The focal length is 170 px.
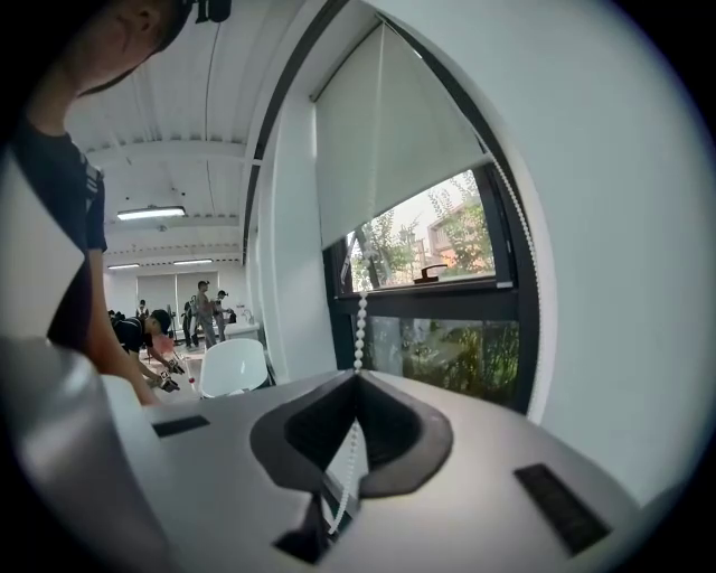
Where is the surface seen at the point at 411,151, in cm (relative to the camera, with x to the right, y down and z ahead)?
(14.0, -37.6, 37.9)

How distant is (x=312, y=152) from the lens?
805mm

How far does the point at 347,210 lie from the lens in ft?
2.089

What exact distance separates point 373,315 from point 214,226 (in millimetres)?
3816

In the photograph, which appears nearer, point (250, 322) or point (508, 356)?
point (508, 356)

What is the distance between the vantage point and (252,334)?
2.065 m

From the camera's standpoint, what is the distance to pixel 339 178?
0.650 metres

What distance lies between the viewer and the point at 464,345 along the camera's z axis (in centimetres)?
52.7

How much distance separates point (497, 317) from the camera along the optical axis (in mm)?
308

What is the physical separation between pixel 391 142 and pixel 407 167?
0.419 ft

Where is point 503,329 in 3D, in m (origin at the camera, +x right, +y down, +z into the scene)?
(0.444, 0.128, 0.422)

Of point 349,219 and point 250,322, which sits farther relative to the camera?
point 250,322

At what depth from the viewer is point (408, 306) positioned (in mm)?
495

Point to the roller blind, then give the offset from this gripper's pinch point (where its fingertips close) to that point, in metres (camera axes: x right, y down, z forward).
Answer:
[380,147], offset (0.074, -0.515, 0.349)

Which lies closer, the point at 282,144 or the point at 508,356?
the point at 508,356

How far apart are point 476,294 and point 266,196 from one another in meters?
1.919

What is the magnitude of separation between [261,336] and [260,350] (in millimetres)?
615

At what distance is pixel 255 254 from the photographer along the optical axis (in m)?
2.923
